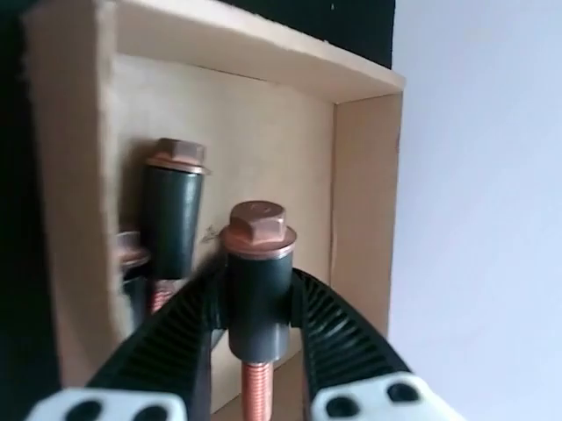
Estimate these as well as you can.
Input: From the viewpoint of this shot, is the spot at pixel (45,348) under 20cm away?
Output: yep
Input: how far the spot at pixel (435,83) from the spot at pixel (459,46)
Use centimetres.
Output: around 2.6cm
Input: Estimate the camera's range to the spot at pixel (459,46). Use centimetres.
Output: around 26.1cm
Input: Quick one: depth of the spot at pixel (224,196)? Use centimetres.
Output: around 16.7cm
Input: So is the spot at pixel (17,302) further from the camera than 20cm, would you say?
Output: nope
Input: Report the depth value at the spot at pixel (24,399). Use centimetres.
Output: around 11.8cm
